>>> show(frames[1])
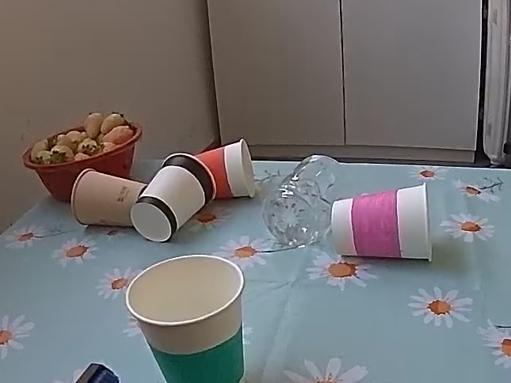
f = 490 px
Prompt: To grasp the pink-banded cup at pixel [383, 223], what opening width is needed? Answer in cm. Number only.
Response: 6.3

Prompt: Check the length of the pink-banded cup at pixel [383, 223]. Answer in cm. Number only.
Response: 9.4

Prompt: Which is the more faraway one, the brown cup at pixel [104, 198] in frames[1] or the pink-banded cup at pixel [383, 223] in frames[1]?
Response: brown cup

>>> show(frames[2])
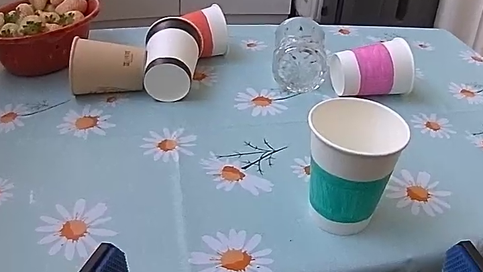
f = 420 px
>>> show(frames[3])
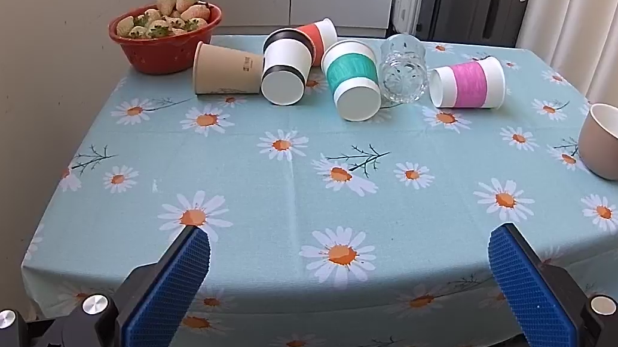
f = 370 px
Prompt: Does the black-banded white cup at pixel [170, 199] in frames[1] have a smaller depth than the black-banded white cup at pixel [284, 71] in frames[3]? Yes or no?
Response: no

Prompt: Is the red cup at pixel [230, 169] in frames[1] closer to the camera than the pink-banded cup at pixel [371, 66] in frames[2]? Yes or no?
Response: no

